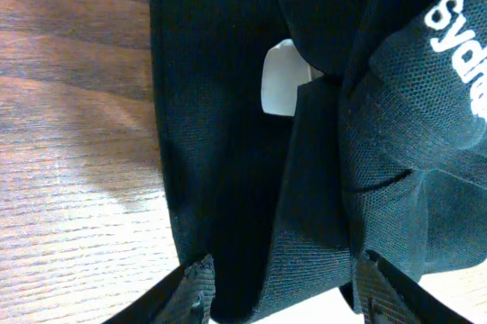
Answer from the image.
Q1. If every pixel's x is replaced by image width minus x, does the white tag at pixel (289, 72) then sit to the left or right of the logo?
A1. Right

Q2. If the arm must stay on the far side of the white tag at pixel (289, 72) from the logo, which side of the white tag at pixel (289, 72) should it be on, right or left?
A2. Left

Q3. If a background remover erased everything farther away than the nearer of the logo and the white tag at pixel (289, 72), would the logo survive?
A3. Yes

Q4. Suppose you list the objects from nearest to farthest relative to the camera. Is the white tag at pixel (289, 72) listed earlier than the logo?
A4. No

